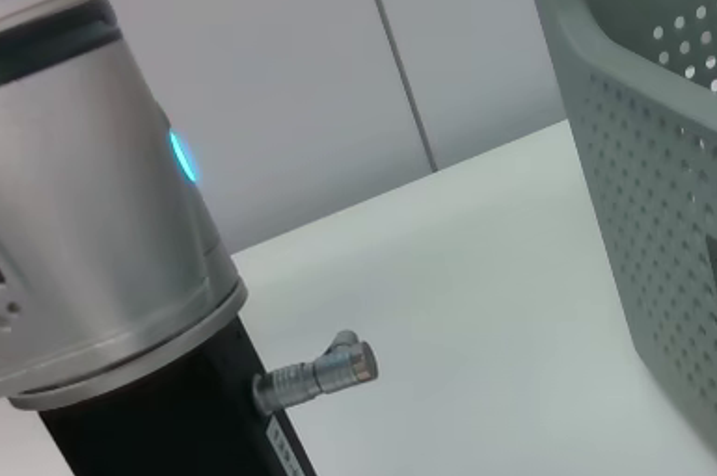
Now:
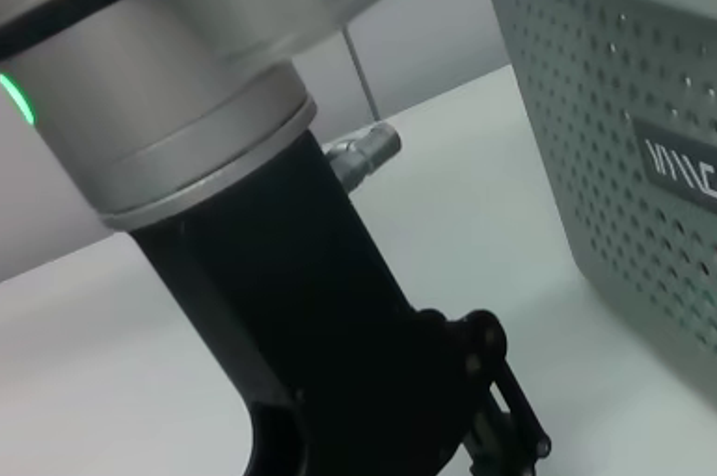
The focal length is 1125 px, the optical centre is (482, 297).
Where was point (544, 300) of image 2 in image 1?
[601, 386]
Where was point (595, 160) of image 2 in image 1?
[662, 262]
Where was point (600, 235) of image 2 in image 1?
[664, 334]
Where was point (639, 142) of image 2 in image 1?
[712, 259]
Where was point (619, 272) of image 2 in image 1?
[682, 373]
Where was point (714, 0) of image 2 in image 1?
out of view
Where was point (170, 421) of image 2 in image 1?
out of view
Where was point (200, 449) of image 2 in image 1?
out of view
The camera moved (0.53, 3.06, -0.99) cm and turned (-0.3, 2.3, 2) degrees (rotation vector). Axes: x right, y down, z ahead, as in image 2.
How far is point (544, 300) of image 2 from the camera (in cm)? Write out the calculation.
Match in image 1: (601, 386)
Lens distortion: small
Without the rotation = (601, 386) rotated by (0.3, -2.3, -2) degrees = (558, 376)
Parallax in y = 376 − 300 = 76 px
Pixels from centre = 376 − 297 = 79 px
Depth = (focal length × move down − pixels from centre × move ahead) / parallax = (1125 × 3.06 − 79 × (-0.99)) / 76 = (3442.5 − (-78.21)) / 76 = 3520.71 / 76 = 46.3 cm
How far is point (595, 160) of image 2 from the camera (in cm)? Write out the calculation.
Match in image 1: (662, 262)
Lens distortion: small
Without the rotation = (662, 262) rotated by (0.3, -2.3, -2) degrees = (615, 251)
Parallax in y = 251 − 160 = 91 px
Pixels from centre = 251 − 297 = -46 px
Depth = (focal length × move down − pixels from centre × move ahead) / parallax = (1125 × 3.06 − (-46) × (-0.99)) / 91 = (3442.5 − 45.54) / 91 = 3396.96 / 91 = 37.3 cm
